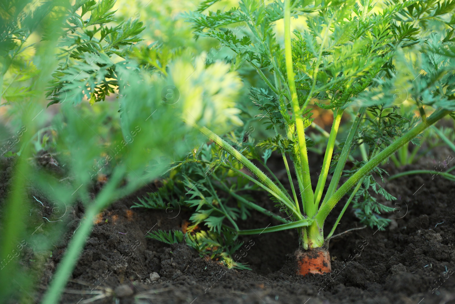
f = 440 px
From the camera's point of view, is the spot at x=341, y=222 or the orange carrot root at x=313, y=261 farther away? The spot at x=341, y=222.
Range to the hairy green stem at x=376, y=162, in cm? 42.3 centimeters.
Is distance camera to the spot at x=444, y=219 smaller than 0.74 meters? Yes.
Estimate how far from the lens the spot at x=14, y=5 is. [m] 0.392 meters.
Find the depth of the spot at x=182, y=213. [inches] 21.4 inches.
